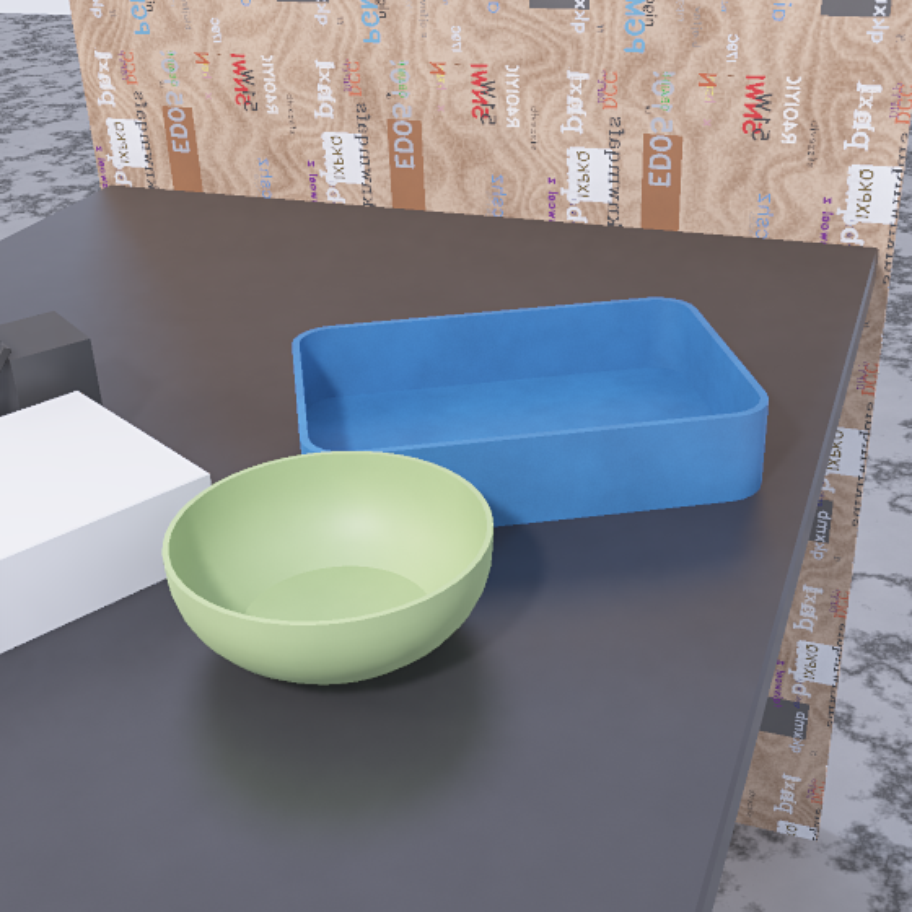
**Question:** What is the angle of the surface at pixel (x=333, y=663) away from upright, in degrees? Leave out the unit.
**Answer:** 19

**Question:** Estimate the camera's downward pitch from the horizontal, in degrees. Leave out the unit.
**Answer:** 28

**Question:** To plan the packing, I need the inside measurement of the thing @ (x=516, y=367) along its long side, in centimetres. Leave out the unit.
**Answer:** 22.8

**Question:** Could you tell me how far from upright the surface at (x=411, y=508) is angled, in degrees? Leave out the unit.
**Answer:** 23

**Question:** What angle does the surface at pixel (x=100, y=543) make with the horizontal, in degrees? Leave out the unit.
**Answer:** 90

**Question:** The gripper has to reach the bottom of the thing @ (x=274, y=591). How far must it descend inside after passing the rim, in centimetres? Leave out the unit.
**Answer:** 4.7

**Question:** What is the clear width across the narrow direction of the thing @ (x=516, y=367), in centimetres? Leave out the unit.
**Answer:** 15.4

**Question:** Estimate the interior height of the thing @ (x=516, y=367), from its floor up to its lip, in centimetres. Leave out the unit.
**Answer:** 4.4

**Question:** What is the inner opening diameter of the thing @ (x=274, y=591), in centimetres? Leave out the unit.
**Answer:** 13.4

